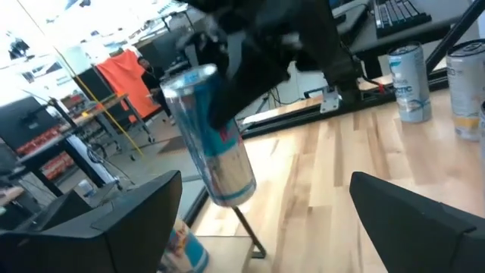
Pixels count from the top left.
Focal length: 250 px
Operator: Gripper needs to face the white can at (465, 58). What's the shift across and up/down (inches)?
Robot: Right 12.1 inches / up 1.8 inches.
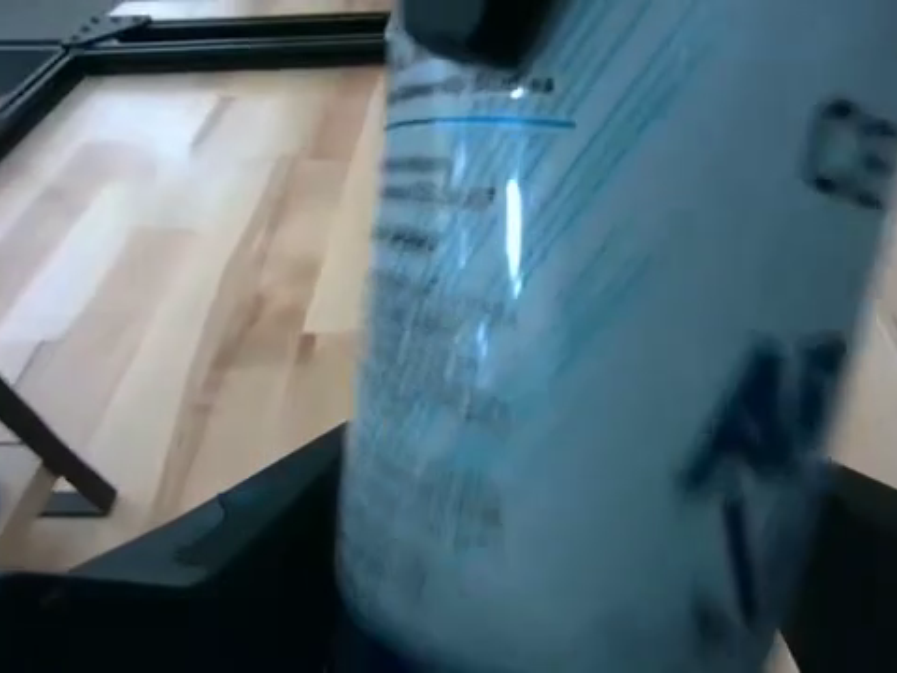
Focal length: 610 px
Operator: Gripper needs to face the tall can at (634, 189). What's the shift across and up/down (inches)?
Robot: Right 0.1 inches / up 1.9 inches.
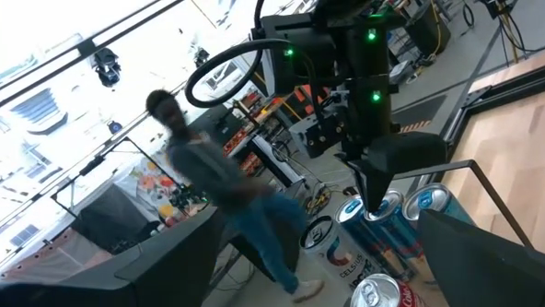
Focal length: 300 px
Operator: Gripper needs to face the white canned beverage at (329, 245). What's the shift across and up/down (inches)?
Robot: Right 1.2 inches / down 6.0 inches.
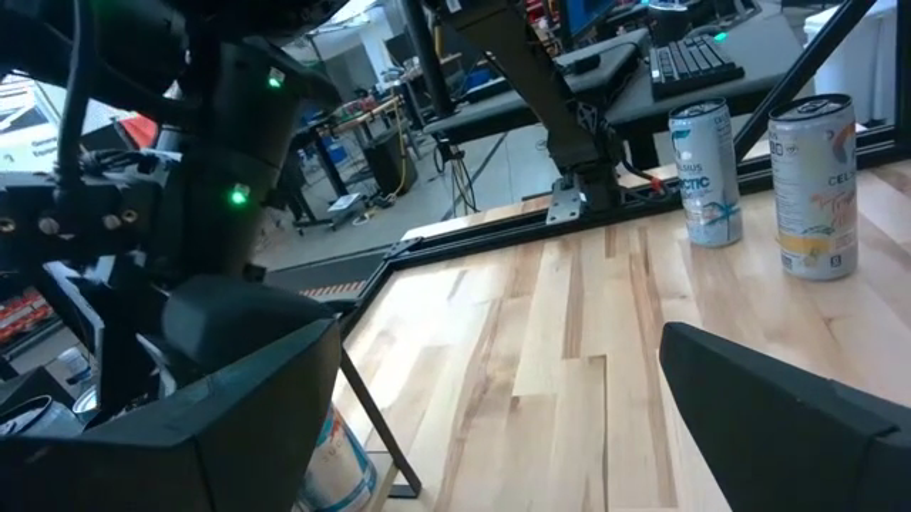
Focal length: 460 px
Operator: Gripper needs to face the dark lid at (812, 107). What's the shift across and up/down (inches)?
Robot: Right 11.2 inches / up 1.8 inches.
